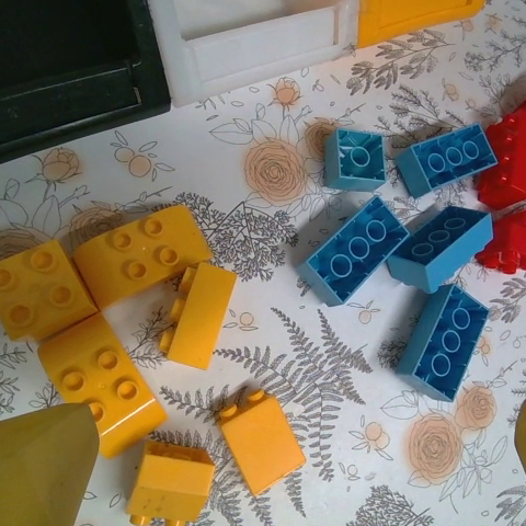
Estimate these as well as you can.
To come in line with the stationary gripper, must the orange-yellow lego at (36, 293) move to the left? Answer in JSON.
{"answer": false}

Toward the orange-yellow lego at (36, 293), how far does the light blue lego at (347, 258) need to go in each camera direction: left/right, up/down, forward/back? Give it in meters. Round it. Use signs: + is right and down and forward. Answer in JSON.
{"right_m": -0.13, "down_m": 0.02, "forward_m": -0.07}

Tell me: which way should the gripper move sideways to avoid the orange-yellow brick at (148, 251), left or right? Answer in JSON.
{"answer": "right"}

